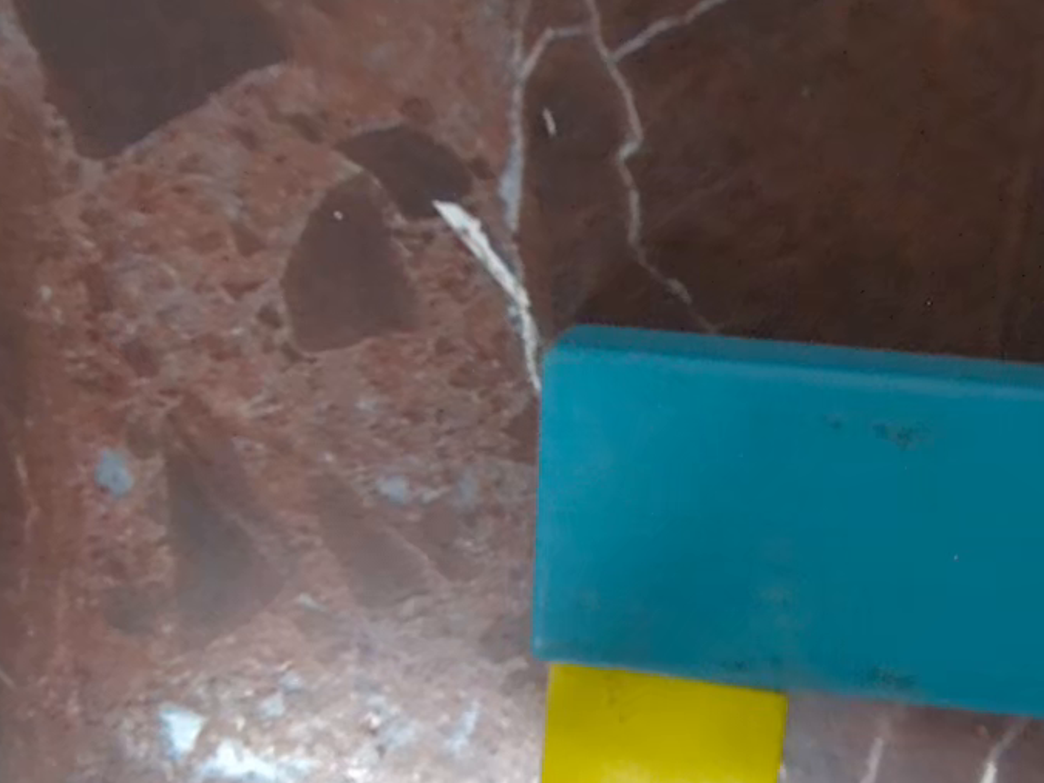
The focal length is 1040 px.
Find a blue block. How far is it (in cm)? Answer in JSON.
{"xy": [808, 521], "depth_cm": 9.7}
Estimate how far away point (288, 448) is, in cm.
11.7
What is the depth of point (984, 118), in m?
0.102
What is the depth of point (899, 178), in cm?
10.4
